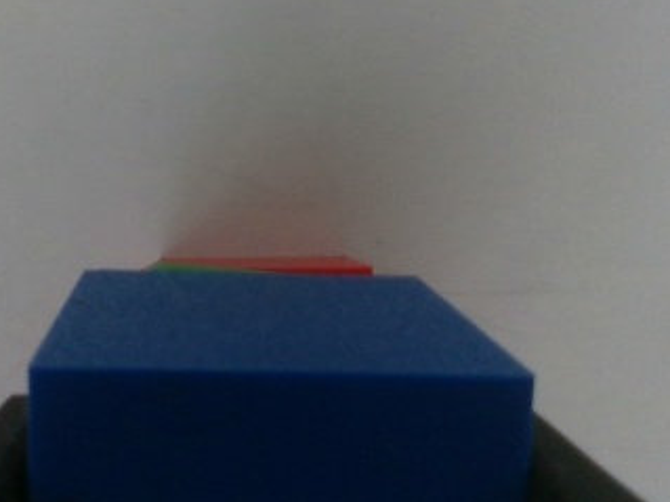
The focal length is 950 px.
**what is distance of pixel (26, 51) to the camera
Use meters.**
0.234 meters

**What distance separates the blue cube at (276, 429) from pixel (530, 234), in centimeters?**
16.6 centimeters

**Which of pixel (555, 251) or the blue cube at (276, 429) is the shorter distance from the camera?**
the blue cube at (276, 429)

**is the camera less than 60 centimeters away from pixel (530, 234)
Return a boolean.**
true

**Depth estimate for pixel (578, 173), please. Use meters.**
0.256 meters

